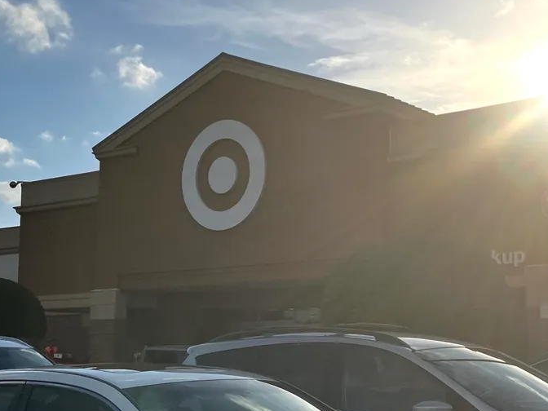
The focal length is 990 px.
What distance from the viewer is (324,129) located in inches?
1313

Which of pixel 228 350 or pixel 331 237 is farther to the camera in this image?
pixel 331 237

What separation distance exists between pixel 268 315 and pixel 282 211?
207 inches

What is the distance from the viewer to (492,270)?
23.7 metres

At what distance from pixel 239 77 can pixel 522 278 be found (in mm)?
14116

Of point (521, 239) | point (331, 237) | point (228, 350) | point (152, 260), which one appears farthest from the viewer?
point (152, 260)

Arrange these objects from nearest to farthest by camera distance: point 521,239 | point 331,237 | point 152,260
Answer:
point 521,239 → point 331,237 → point 152,260

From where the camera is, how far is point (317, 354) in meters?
7.54

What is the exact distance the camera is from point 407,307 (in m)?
21.7

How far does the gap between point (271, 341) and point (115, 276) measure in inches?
1292

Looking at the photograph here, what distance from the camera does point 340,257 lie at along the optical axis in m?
31.8

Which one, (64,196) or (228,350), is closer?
(228,350)

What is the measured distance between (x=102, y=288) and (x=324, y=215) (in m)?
11.8

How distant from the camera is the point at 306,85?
111 feet

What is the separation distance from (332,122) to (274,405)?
2843cm

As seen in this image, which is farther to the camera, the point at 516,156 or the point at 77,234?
the point at 77,234

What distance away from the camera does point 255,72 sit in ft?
117

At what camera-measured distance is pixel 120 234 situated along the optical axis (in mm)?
40253

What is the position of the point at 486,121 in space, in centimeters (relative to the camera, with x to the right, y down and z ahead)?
(629, -248, 2908)

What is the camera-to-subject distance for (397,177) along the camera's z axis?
3093 centimetres

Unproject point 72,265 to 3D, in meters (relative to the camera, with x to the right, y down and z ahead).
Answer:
(-8.92, 2.65, 44.22)

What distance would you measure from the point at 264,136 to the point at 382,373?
2859 centimetres

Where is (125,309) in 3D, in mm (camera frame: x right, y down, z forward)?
(-5949, 4160, 39960)
